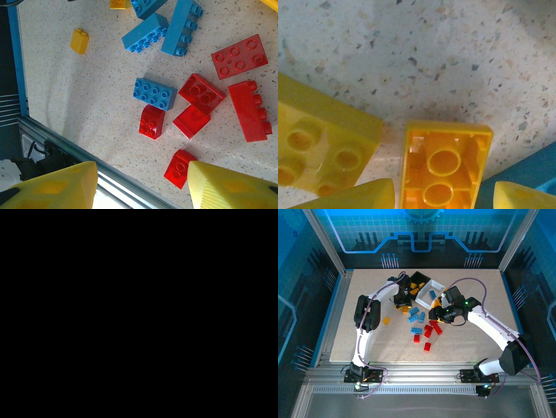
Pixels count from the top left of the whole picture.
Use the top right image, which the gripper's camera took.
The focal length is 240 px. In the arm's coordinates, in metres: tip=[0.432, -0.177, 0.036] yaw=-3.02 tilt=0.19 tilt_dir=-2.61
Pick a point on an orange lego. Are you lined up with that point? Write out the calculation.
Orange lego: at (441, 188)
Going straight down, the gripper lands at: (443, 189)
Error right in the picture ≈ 0.000 m
Error up in the picture ≈ -0.001 m
Picture right, in the arm's axes = (cos(yaw), sin(yaw)) = (cos(-3.02), sin(-3.02)) = (-0.993, -0.121)
Picture up, in the arm's axes = (-sin(yaw), cos(yaw)) = (0.121, -0.993)
Move = error right · picture right + error up · picture up = 0.000 · (-0.993, -0.121) + (-0.001) · (0.121, -0.993) = (0.000, 0.001) m
Goal = tip + move = (0.432, -0.177) + (0.000, 0.001) = (0.432, -0.176) m
Length of the move = √(0.000² + 0.001²) = 0.001 m
Lined up (within 0.02 m)? 0.001 < 0.02, so yes
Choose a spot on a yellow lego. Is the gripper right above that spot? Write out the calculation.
Yellow lego: at (304, 136)
Going straight down, the gripper lands at: (443, 189)
Error right in the picture ≈ -0.047 m
Error up in the picture ≈ 0.027 m
Picture right, in the arm's axes = (cos(yaw), sin(yaw)) = (cos(-3.02), sin(-3.02)) = (-0.993, -0.121)
Picture up, in the arm's axes = (-sin(yaw), cos(yaw)) = (0.121, -0.993)
Move = error right · picture right + error up · picture up = -0.047 · (-0.993, -0.121) + 0.027 · (0.121, -0.993) = (0.050, -0.021) m
Goal = tip + move = (0.432, -0.177) + (0.050, -0.021) = (0.482, -0.198) m
Length of the move = √(0.050² + (-0.021)²) = 0.054 m
Lined up (within 0.02 m)? 0.054 ≥ 0.02, so no
